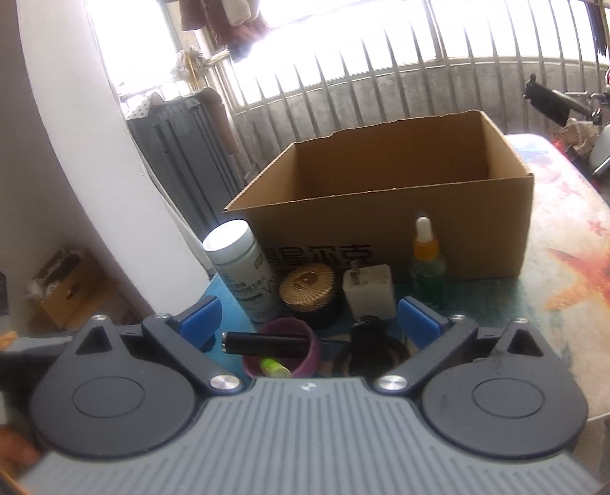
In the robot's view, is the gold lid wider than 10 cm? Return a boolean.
False
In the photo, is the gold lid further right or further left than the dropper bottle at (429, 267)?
Left.
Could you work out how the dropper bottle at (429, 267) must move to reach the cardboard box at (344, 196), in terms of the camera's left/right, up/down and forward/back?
Left 6.7 cm, up 5.9 cm, forward 2.9 cm.
